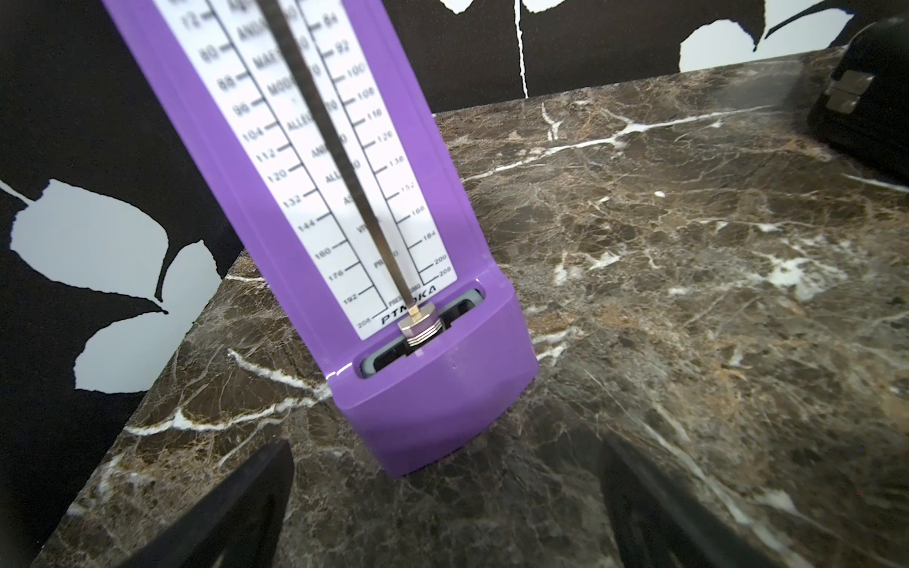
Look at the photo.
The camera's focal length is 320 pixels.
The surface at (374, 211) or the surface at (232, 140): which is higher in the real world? The surface at (232, 140)
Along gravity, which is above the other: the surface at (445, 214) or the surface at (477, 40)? The surface at (445, 214)
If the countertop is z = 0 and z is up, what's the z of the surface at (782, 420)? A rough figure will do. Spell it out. Zero inches
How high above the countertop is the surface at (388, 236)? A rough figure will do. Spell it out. Four inches
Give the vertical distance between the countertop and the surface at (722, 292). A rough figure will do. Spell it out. Zero inches
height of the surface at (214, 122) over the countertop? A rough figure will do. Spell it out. Six inches
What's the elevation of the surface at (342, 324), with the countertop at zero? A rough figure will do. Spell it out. Three inches
